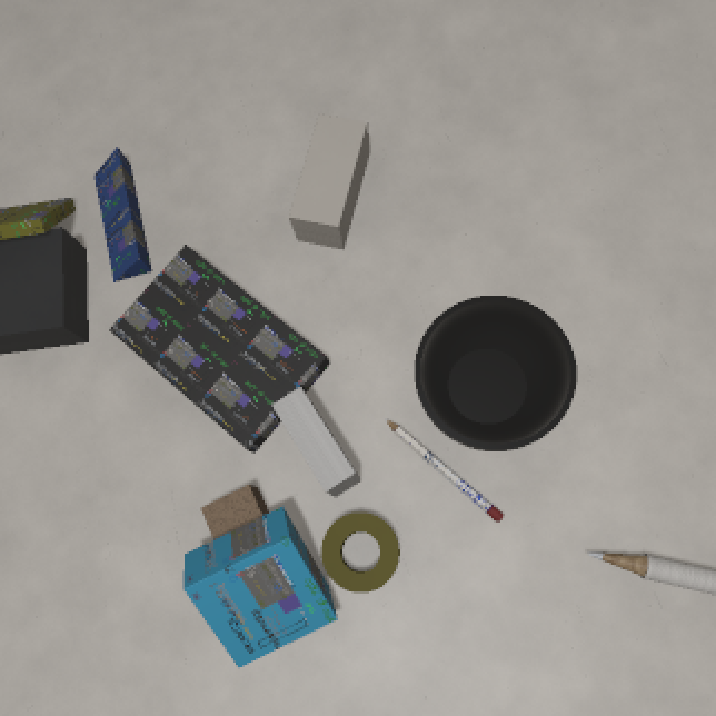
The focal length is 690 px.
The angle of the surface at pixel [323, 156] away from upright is 90°.
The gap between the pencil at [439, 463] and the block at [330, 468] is 4.5 cm.
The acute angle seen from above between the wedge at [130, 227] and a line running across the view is 75°.
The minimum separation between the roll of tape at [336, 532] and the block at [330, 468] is 1.8 cm.
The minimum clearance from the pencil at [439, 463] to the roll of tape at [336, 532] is 6.1 cm.
